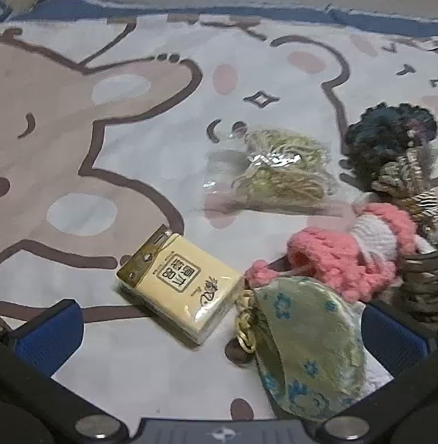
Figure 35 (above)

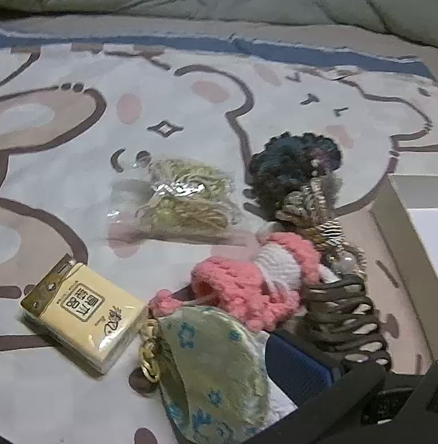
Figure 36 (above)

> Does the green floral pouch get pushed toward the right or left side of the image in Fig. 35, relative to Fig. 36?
right
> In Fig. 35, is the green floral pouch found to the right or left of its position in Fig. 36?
right
